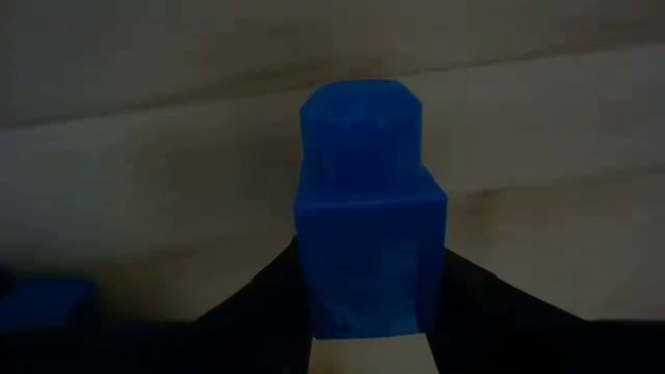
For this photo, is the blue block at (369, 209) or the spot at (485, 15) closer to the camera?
The blue block at (369, 209) is the nearer one.
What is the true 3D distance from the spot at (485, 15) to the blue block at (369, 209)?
The distance is about 88 mm.
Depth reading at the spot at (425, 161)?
Somewhere near 126 mm.
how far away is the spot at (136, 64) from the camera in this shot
About 100 mm from the camera.
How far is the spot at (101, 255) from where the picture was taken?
The depth is 119 mm.
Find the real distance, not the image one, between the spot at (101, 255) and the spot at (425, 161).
About 122 mm apart.
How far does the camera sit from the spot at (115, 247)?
It's roughly 119 mm from the lens.
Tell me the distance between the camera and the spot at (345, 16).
Roughly 104 mm from the viewpoint.
